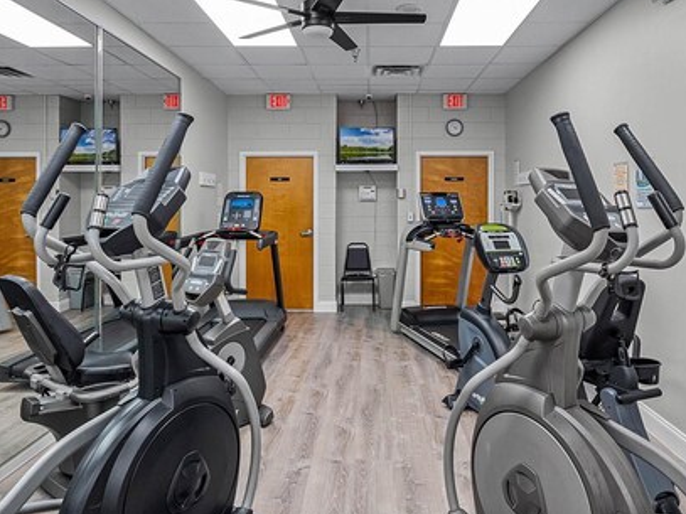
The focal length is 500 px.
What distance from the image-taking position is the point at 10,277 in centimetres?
221

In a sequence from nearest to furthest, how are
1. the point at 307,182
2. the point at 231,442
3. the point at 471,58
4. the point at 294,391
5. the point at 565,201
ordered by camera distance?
the point at 565,201 < the point at 231,442 < the point at 294,391 < the point at 471,58 < the point at 307,182

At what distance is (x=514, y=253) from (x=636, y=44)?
158 centimetres

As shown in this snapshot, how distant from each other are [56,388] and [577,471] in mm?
2092

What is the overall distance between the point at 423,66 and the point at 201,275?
389cm

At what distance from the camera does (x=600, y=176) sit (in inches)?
141

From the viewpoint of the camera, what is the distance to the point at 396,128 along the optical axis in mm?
6368

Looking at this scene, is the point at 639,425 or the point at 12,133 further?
the point at 12,133

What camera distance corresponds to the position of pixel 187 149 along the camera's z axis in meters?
5.15

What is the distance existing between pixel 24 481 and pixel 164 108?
141 inches

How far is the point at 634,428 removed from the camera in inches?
86.4

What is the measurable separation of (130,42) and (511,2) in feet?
9.59

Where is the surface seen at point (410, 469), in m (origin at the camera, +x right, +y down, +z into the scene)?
(0.35, 1.07, 2.69)

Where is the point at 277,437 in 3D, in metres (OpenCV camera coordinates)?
(-0.37, 1.02, 3.07)

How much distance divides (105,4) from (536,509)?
13.0 ft

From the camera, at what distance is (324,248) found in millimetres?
6603

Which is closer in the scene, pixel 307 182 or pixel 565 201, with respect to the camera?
pixel 565 201

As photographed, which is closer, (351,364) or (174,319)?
(174,319)

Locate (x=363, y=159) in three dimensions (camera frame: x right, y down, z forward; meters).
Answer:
(0.28, -1.31, 6.58)

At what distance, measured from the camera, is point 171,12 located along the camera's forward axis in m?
3.60

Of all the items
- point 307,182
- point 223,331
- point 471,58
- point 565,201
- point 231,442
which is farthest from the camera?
point 307,182

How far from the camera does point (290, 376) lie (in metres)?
4.14

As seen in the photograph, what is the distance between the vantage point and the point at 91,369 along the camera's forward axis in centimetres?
237
